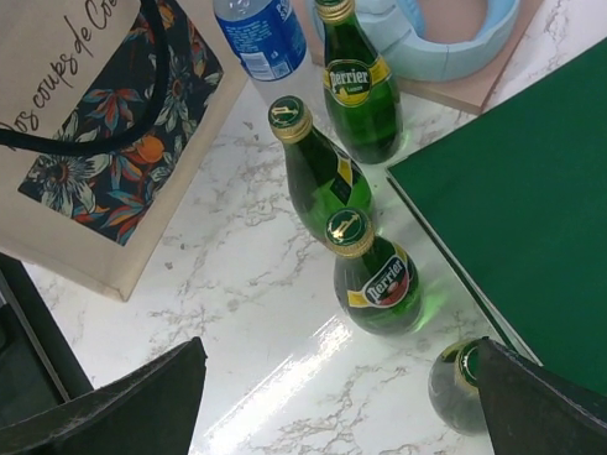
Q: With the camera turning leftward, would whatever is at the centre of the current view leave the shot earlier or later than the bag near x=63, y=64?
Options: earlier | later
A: earlier
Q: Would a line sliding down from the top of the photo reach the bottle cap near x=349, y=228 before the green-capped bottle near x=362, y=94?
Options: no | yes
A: no
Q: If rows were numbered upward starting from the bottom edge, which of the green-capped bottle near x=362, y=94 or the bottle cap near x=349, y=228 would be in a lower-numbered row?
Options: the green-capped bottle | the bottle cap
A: the bottle cap
